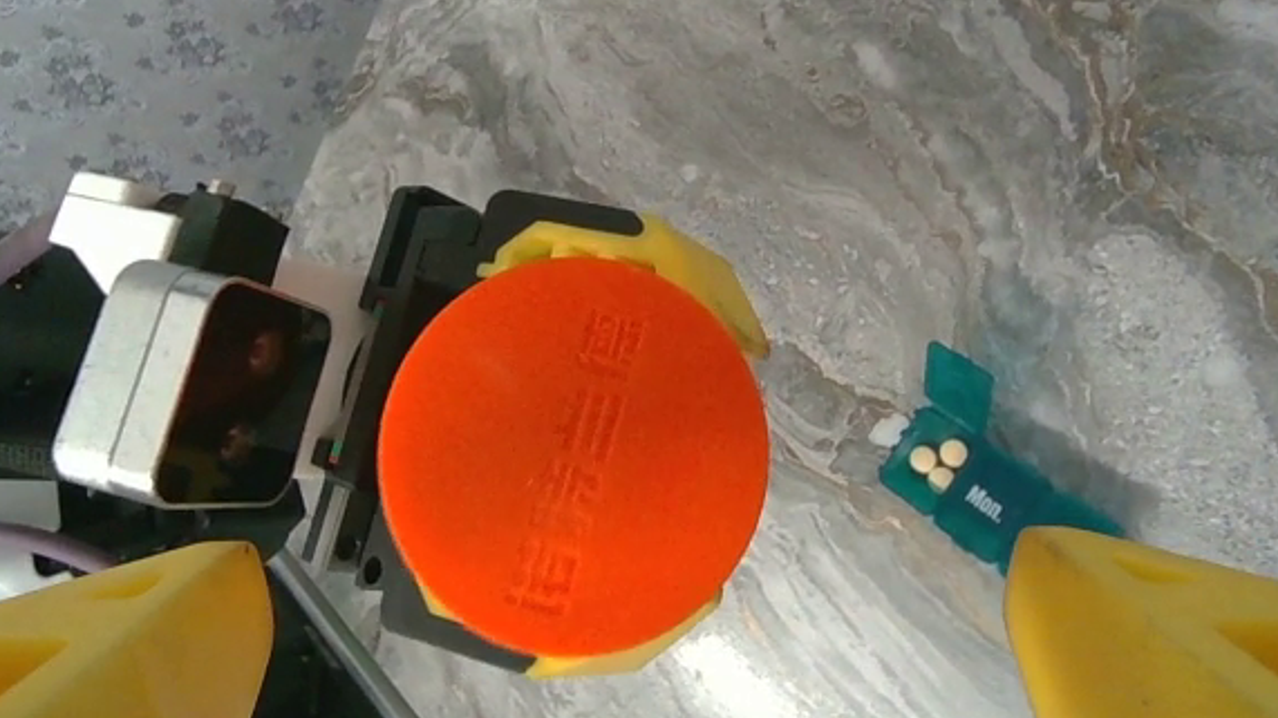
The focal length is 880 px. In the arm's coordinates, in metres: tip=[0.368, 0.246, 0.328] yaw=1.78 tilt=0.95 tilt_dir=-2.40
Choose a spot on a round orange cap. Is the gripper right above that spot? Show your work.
Round orange cap: at (571, 459)
Spot straight below the gripper: (703, 573)
Offset right in the image ~ -0.013 m
Offset up in the image ~ 0.013 m
Image right, in the arm's axes = (cos(yaw), sin(yaw)) = (cos(1.78), sin(1.78)) = (-0.208, 0.978)
Image up, in the arm's axes = (-sin(yaw), cos(yaw)) = (-0.978, -0.208)
Move = offset right * image right + offset up * image up = -0.013 * (-0.208, 0.978) + 0.013 * (-0.978, -0.208) = (-0.010, -0.015) m
Target = tip + move = (0.368, 0.246) + (-0.010, -0.015) = (0.358, 0.231) m
Distance to move = sqrt((-0.010)**2 + (-0.015)**2) = 0.018 m
Lined up (within 0.02 m)? 0.018 < 0.02, so yes
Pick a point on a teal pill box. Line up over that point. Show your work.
Teal pill box: at (983, 482)
Spot straight below the gripper: (703, 573)
Offset right in the image ~ -0.036 m (measured in the arm's xy plane; from this camera angle, the point appears right of the landing spot)
Offset up in the image ~ 0.025 m
Image right, in the arm's axes = (cos(yaw), sin(yaw)) = (cos(1.78), sin(1.78)) = (-0.208, 0.978)
Image up, in the arm's axes = (-sin(yaw), cos(yaw)) = (-0.978, -0.208)
Move = offset right * image right + offset up * image up = -0.036 * (-0.208, 0.978) + 0.025 * (-0.978, -0.208) = (-0.017, -0.040) m
Target = tip + move = (0.368, 0.246) + (-0.017, -0.040) = (0.351, 0.206) m
Distance to move = sqrt((-0.017)**2 + (-0.040)**2) = 0.043 m
Already lined up (within 0.02 m)? 0.043 >= 0.02, so no
